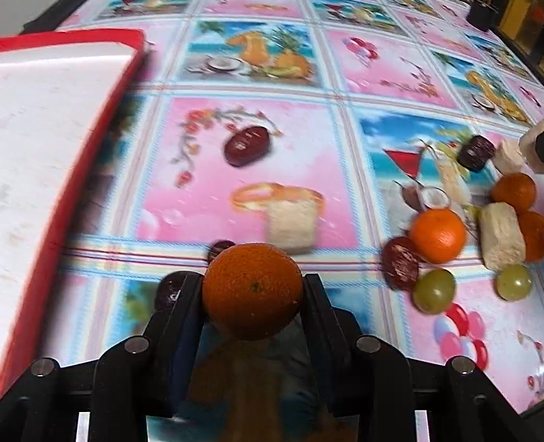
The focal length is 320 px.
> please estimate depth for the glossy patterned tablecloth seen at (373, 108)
It's roughly 0.25 m from the lens.
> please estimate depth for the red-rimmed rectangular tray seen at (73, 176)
It's roughly 0.15 m from the lens.
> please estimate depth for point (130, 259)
It's roughly 0.16 m from the lens.
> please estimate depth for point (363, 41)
It's roughly 0.33 m from the lens.
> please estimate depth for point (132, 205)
It's roughly 0.18 m from the lens.
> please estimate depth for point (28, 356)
It's roughly 0.11 m from the lens.
